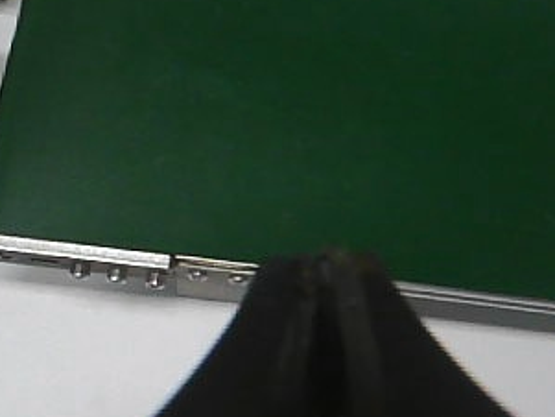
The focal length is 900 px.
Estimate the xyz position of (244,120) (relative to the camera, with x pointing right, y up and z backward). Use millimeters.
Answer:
(-13, 35, -362)

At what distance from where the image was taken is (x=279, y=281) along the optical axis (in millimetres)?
109

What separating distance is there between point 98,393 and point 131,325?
0.100ft

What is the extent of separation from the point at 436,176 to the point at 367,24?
0.07m

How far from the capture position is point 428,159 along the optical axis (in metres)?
0.36

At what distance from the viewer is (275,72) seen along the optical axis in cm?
36.8

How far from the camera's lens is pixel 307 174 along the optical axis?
35.8cm

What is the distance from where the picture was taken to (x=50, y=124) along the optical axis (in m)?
0.35

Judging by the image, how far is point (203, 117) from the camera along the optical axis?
0.36m

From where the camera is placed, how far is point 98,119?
0.36 m

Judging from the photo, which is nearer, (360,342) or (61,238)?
(360,342)

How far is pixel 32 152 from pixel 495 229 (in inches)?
7.19

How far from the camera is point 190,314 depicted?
410 millimetres

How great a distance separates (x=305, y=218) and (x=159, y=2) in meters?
0.11

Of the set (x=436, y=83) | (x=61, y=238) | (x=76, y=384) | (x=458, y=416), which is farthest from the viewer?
(x=76, y=384)

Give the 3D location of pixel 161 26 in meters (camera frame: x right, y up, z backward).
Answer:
(-0.048, 0.075, -0.369)

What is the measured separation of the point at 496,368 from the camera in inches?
16.33

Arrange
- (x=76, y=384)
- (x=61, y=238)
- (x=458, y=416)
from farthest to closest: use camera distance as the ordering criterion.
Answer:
(x=76, y=384) → (x=61, y=238) → (x=458, y=416)

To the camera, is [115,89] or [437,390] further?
[115,89]

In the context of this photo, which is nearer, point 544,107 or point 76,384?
point 544,107

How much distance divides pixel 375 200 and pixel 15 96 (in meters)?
0.15

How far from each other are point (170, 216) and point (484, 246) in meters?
0.12

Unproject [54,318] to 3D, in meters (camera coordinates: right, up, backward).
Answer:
(-0.096, -0.047, -0.405)
